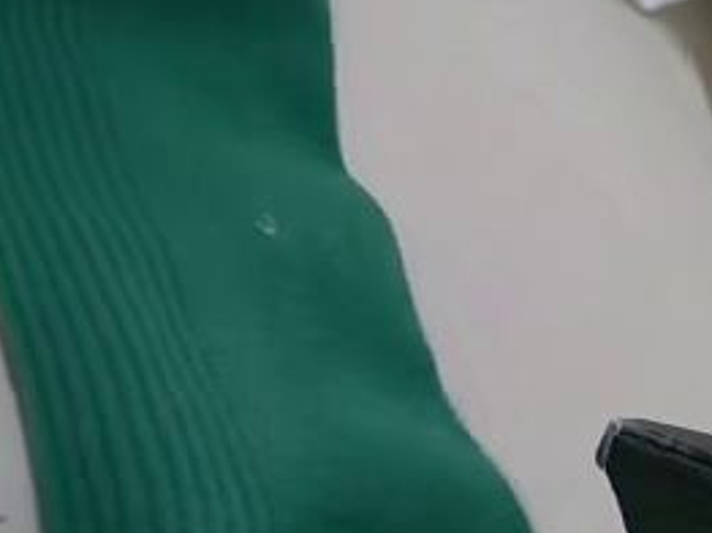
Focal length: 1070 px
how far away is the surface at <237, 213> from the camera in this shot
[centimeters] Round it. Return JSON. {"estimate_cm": 18}
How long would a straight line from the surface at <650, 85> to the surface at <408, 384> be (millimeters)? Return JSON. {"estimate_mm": 123}
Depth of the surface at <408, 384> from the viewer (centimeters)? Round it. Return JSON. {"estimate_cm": 18}
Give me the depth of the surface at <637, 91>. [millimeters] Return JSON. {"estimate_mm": 268}
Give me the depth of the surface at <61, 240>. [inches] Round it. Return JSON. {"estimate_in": 6}
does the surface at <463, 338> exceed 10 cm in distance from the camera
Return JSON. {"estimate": true}
